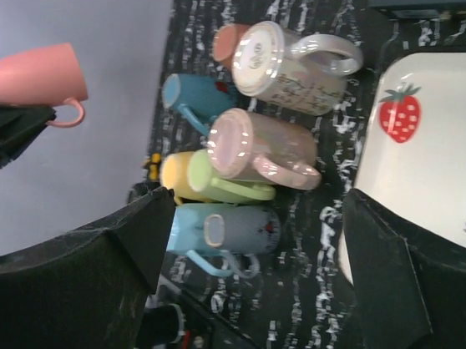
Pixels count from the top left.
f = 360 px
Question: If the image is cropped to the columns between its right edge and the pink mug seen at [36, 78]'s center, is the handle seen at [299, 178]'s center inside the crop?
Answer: yes

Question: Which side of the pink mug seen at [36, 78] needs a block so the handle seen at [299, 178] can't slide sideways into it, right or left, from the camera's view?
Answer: right

